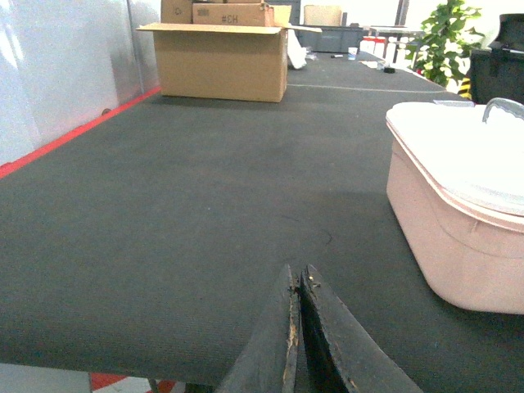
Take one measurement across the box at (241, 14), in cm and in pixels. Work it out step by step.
Real size ≈ 27.1 cm
Edge pixels: (193, 14), (273, 14)
Apparent size = 273 - 193 = 80 px
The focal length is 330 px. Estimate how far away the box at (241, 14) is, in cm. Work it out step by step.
Distance = focal length · real size / apparent size = 330 · 27.1 / 80 = 111.8 cm
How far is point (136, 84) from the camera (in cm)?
124.4
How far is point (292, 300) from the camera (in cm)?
8.3
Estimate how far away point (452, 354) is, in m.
0.335
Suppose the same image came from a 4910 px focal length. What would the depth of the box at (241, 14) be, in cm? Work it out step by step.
Distance = focal length · real size / apparent size = 4910 · 27.1 / 80 = 1663.3 cm
